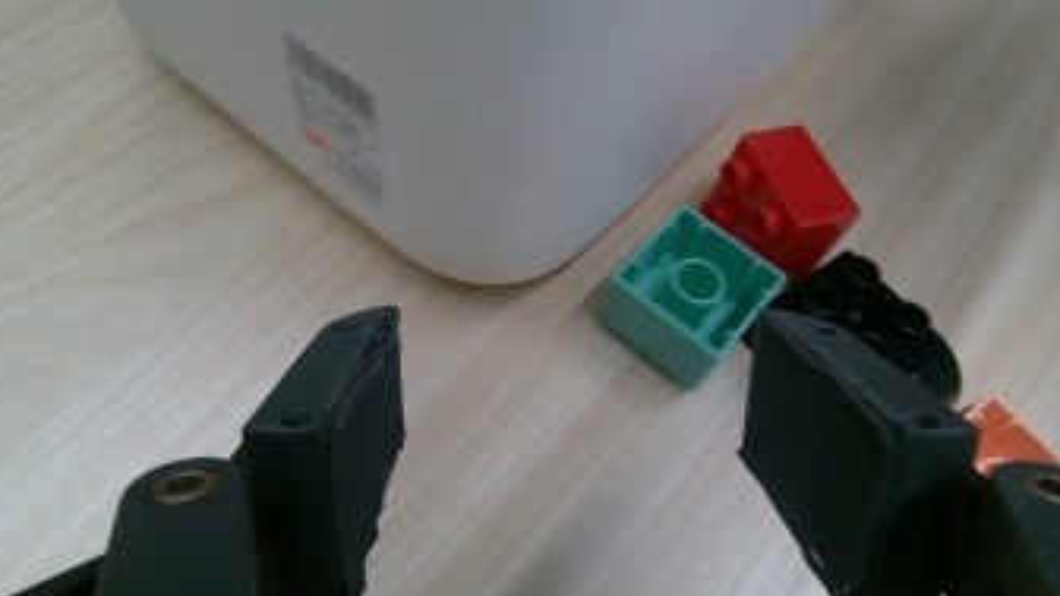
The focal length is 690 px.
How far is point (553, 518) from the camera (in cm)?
15.6
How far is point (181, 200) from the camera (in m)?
0.188
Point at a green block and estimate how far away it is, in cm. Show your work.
Pixel: (689, 291)
Endpoints: (642, 350), (730, 238)
Apparent span = sqrt((730 - 642)^2 + (350 - 238)^2) = 142 px
True span: about 3.6 cm
Distance = focal length * true span / apparent span = 690 * 3.6 / 142 = 17.5 cm
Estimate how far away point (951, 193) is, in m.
0.221
